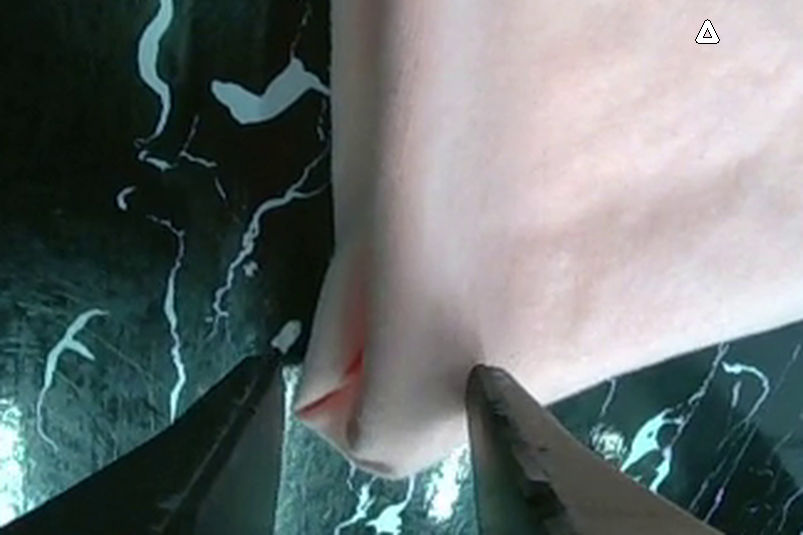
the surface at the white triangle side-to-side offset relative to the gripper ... Right 0.053 m.
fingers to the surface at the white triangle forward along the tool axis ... 0.046 m.
